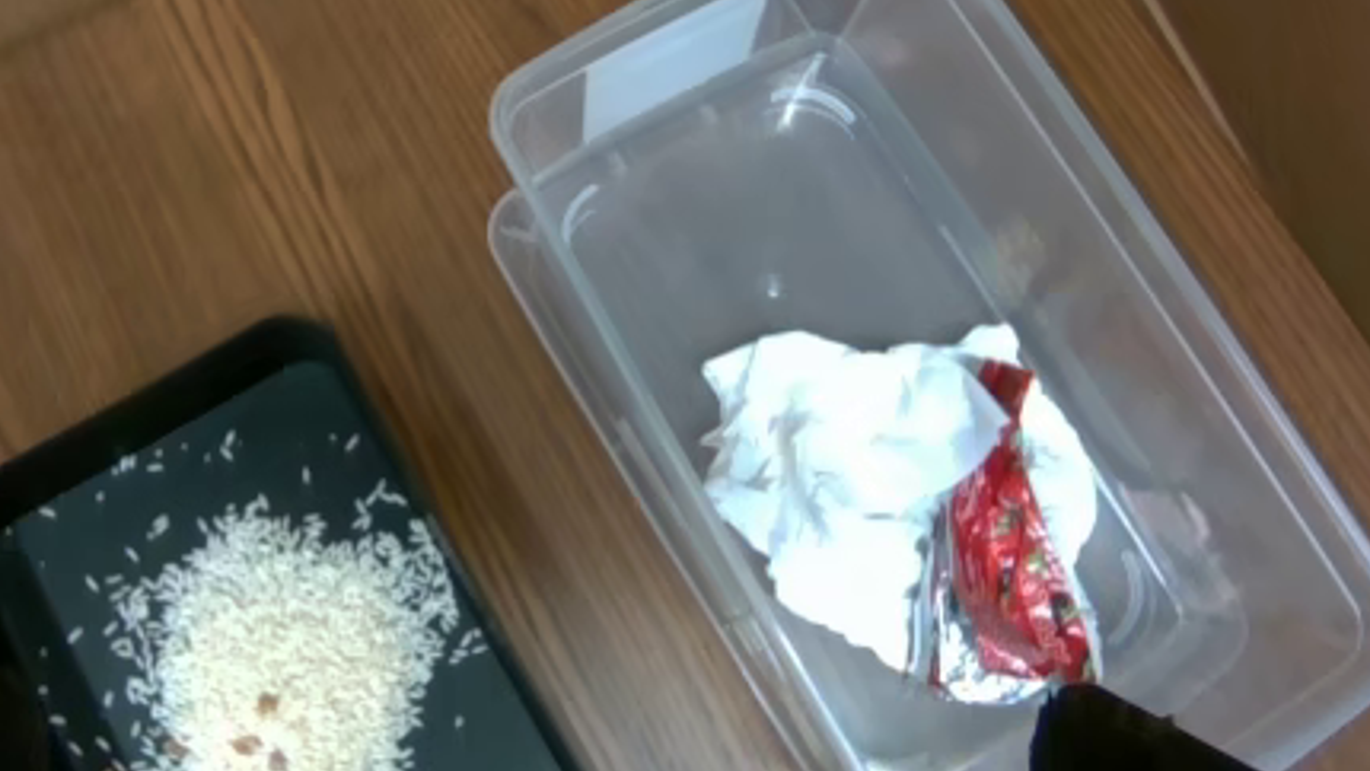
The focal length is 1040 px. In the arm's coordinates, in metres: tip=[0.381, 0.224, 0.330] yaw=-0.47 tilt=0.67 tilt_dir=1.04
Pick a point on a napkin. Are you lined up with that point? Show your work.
Napkin: pixel (842, 473)
Where the gripper would land if lowered straight down: (495, 614)
Offset right in the picture ≈ 0.133 m
Offset up in the picture ≈ 0.055 m
Picture right, in the arm's axes = (cos(yaw), sin(yaw)) = (cos(-0.47), sin(-0.47)) = (0.892, -0.453)
Picture up, in the arm's axes = (-sin(yaw), cos(yaw)) = (0.453, 0.892)
Move = offset right * picture right + offset up * picture up = 0.133 * (0.892, -0.453) + 0.055 * (0.453, 0.892) = (0.144, -0.011) m
Goal = tip + move = (0.381, 0.224) + (0.144, -0.011) = (0.525, 0.213) m
Distance to move = sqrt(0.144^2 + (-0.011)^2) = 0.144 m
Lined up (within 0.02 m)? 0.144 >= 0.02, so no
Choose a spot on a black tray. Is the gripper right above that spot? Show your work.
Black tray: pixel (43, 565)
Where the gripper would land if lowered straight down: (495, 614)
Offset right in the picture ≈ -0.185 m
Offset up in the picture ≈ 0.016 m
Picture right, in the arm's axes = (cos(yaw), sin(yaw)) = (cos(-0.47), sin(-0.47)) = (0.892, -0.453)
Picture up, in the arm's axes = (-sin(yaw), cos(yaw)) = (0.453, 0.892)
Move = offset right * picture right + offset up * picture up = -0.185 * (0.892, -0.453) + 0.016 * (0.453, 0.892) = (-0.158, 0.098) m
Goal = tip + move = (0.381, 0.224) + (-0.158, 0.098) = (0.223, 0.322) m
Distance to move = sqrt((-0.158)^2 + 0.098^2) = 0.186 m
Lined up (within 0.02 m)? 0.186 >= 0.02, so no
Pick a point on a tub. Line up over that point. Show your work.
Tub: pixel (890, 164)
Where the gripper would land if lowered straight down: (495, 614)
Offset right in the picture ≈ 0.174 m
Offset up in the picture ≈ 0.199 m
Picture right, in the arm's axes = (cos(yaw), sin(yaw)) = (cos(-0.47), sin(-0.47)) = (0.892, -0.453)
Picture up, in the arm's axes = (-sin(yaw), cos(yaw)) = (0.453, 0.892)
Move = offset right * picture right + offset up * picture up = 0.174 * (0.892, -0.453) + 0.199 * (0.453, 0.892) = (0.245, 0.099) m
Goal = tip + move = (0.381, 0.224) + (0.245, 0.099) = (0.626, 0.323) m
Distance to move = sqrt(0.245^2 + 0.099^2) = 0.264 m
Lined up before the move (within 0.02 m)? 0.264 >= 0.02, so no
